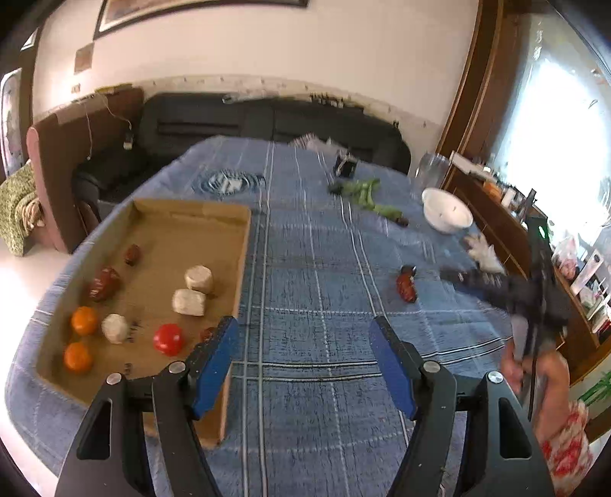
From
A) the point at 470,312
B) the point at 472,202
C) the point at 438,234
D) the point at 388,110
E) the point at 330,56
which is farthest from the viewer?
the point at 388,110

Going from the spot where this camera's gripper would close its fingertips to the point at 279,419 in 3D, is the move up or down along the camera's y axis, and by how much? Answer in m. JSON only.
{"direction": "down", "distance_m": 0.109}

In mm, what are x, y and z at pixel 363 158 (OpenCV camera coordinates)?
(365, -609, 1330)

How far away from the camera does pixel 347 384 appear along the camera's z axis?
0.209 metres

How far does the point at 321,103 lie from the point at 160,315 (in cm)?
147.6

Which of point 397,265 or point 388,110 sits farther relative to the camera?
point 388,110

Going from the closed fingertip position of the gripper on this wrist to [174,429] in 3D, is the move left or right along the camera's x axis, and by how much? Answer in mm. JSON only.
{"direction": "left", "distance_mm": 37}

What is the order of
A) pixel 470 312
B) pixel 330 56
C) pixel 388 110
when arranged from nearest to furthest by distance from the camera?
1. pixel 470 312
2. pixel 330 56
3. pixel 388 110

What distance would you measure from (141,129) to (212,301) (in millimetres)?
1610

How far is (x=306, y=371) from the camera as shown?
213 mm

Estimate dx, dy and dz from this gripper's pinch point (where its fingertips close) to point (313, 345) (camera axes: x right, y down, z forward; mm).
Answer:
(10, 58, 106)

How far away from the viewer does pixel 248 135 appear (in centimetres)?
123.2

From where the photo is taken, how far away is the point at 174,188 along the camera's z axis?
15.55 inches

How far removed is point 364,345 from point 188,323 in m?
0.194

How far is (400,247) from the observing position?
40.8 cm

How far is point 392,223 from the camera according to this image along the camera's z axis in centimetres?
43.4

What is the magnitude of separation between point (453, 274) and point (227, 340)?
26.0cm

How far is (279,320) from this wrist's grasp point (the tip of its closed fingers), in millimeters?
129

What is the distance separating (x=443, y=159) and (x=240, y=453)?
2.446 ft

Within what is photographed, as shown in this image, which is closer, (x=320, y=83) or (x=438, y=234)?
(x=438, y=234)

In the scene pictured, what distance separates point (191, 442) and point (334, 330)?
225 millimetres

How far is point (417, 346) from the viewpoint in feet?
0.843

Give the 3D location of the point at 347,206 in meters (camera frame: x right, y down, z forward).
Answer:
(0.086, -0.100, 0.454)

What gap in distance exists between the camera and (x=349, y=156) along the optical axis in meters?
0.585

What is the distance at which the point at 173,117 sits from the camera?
1144 millimetres

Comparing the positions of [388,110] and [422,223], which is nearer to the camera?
[422,223]

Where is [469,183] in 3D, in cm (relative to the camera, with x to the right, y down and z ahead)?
(83.6, -37.3, 92.6)
